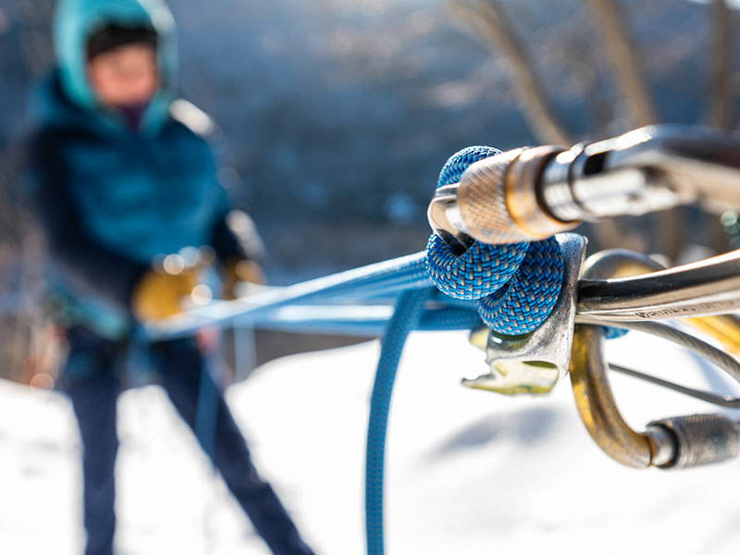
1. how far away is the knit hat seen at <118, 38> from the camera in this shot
The knit hat seen at <118, 38> lies at roughly 248.2 cm from the camera.
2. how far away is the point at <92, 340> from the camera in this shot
The point at <92, 340> lies at roughly 245.6 cm from the camera.
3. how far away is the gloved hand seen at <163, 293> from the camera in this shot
The gloved hand seen at <163, 293> lies at roughly 221.9 cm from the camera.
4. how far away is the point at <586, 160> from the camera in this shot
The point at <586, 160> lies at roughly 115.9 cm from the camera.
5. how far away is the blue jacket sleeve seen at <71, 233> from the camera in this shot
The blue jacket sleeve seen at <71, 233> lies at roughly 234.7 cm from the camera.
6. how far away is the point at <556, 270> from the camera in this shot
The point at <556, 270> lies at roughly 131.1 cm from the camera.
